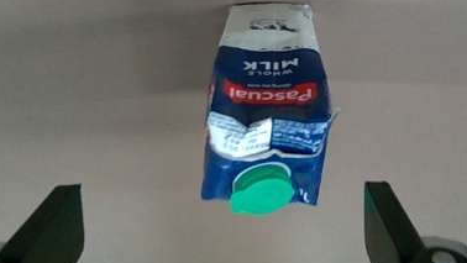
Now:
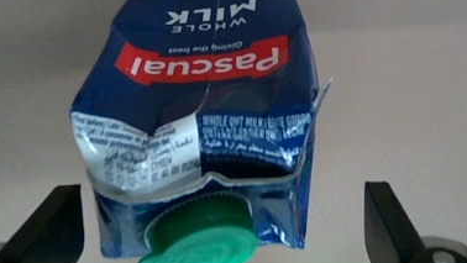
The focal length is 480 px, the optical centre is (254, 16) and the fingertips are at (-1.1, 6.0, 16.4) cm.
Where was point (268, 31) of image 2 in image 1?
[305, 79]
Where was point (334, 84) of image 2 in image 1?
[342, 114]
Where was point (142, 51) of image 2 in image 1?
[234, 84]
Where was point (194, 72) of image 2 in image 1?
[263, 98]
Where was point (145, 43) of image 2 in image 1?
[234, 80]
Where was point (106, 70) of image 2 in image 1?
[220, 92]
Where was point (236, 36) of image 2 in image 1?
[286, 80]
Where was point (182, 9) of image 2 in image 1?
[252, 60]
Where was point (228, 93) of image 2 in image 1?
[284, 110]
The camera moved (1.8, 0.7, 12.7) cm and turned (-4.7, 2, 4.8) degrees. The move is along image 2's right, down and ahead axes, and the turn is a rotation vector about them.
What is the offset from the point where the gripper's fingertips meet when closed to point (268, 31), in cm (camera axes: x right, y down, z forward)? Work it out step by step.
In image 1: (305, 79)
Lens distortion: small
With the camera's turn undone = (305, 79) rotated by (4.7, -2, -4.8) degrees = (291, 35)
Parallax in x = 291 - 268 = 23 px
Pixels from centre = 291 - 254 = 37 px
Depth = (focal length · move right - pixels from centre · move ahead) / parallax = (480 · 1.8 - 37 · 12.7) / 23 = (864 - 469.9) / 23 = 394.1 / 23 = 17.1 cm
Right of the camera = (x - centre x) · depth / focal length = (268 - 254) · 17.1 / 480 = 0.5 cm
Down from the camera = (y - centre y) · depth / focal length = (31 - 16) · 17.1 / 480 = 0.5 cm
From the fingertips = (right, down, depth) - fingertips = (0.5, 0.5, 17.1) - (-1.1, 6.0, 16.4) = (1.6, -5.5, 0.7) cm
Between the fingers? no
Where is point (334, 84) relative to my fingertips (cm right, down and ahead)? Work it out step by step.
In image 1: (342, 114)
Lens distortion: small, but there's too little parallax to triangulate reliably
Depth ≈ 35.8 cm
Right of the camera = (x - centre x) · depth / focal length = (334 - 254) · 35.8 / 480 = 6.0 cm
Down from the camera = (y - centre y) · depth / focal length = (84 - 16) · 35.8 / 480 = 5.1 cm
From the fingertips = (right, down, depth) - fingertips = (6.0, 5.1, 35.8) - (-1.1, 6.0, 16.4) = (7.1, -0.9, 19.4) cm
Between the fingers? no
